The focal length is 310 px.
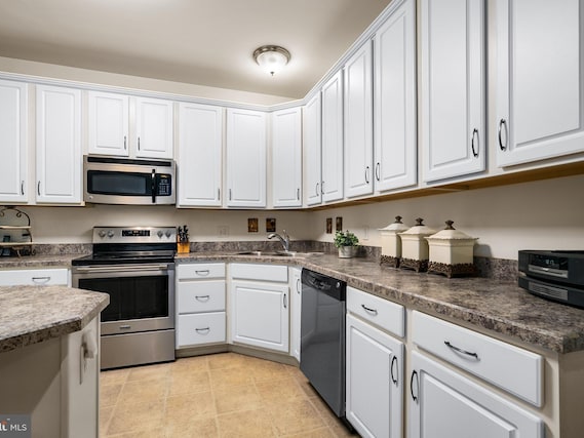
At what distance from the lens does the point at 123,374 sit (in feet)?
7.81

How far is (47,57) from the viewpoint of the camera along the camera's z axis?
2772 mm

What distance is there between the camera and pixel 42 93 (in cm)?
255

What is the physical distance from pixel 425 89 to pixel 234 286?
2082mm

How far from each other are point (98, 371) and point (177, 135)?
2282 millimetres

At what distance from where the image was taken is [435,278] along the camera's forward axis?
1.52m

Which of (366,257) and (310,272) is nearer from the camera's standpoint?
(310,272)

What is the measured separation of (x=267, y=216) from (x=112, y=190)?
1.53 meters

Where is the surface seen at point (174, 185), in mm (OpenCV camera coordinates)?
(-1092, -316, 2870)

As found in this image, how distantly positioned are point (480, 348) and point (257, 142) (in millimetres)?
2638

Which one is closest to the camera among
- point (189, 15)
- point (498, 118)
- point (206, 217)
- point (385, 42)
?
point (498, 118)

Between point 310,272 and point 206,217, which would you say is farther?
point 206,217

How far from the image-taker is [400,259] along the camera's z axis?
1.88 m

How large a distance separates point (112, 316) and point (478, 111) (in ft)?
9.16

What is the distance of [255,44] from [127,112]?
1.28 metres

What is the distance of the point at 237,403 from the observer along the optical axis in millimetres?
1978

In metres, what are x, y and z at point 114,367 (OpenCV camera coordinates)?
(-1.42, 1.19, 2.46)

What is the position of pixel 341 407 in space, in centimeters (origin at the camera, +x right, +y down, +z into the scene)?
(27, 103, 169)

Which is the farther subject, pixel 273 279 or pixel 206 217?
pixel 206 217

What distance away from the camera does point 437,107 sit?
1.47 meters

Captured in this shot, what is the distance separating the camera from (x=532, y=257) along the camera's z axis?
1099 mm

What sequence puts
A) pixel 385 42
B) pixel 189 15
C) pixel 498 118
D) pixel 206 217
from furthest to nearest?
pixel 206 217 → pixel 189 15 → pixel 385 42 → pixel 498 118

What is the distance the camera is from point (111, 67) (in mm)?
2928
